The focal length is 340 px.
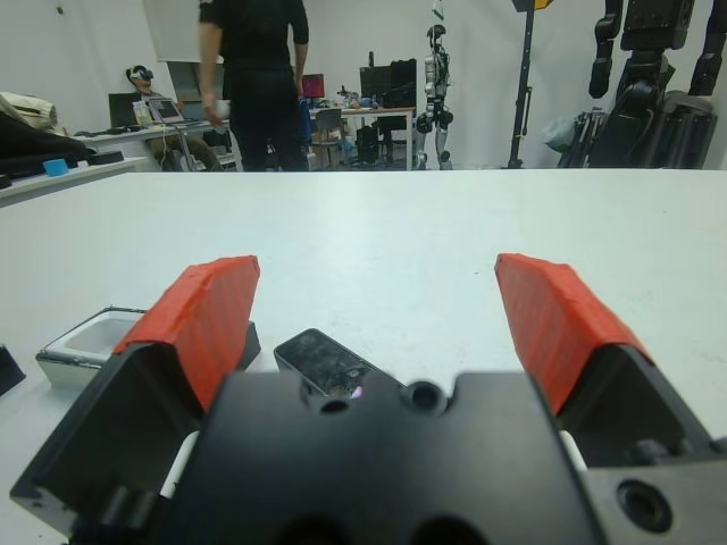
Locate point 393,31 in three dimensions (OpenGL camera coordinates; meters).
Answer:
(0.201, 2.742, -3.512)

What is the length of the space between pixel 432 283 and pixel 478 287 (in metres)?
0.04

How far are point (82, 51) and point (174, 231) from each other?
3.77 m

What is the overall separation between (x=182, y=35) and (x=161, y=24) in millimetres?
239

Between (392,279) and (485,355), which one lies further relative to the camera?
(392,279)

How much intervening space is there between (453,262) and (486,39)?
3.15 meters

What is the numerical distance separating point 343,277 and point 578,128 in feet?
9.41

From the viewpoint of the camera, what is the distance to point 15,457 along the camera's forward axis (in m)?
0.14

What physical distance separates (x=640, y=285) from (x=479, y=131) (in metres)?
3.11

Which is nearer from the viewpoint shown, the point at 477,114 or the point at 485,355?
the point at 485,355

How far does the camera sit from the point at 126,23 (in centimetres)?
304.6

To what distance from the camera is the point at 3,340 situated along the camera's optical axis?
0.23 metres

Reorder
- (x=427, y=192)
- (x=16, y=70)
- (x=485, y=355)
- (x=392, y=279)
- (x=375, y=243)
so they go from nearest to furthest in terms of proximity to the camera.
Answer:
(x=485, y=355) → (x=392, y=279) → (x=375, y=243) → (x=427, y=192) → (x=16, y=70)

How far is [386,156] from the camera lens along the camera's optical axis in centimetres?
422.9

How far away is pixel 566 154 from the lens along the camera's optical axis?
2554 mm

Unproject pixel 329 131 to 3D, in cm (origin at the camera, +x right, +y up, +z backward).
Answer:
(-51.9, 190.8, -396.3)

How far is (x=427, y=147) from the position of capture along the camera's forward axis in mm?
3054

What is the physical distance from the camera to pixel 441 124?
2.77m

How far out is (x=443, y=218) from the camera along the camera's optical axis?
39.6cm

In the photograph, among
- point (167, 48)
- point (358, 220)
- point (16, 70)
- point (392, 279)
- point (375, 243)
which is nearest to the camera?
point (392, 279)

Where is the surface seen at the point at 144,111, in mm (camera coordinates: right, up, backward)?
(-1861, 1479, -2721)

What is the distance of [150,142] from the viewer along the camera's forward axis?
282.3cm

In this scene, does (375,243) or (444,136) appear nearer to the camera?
(375,243)
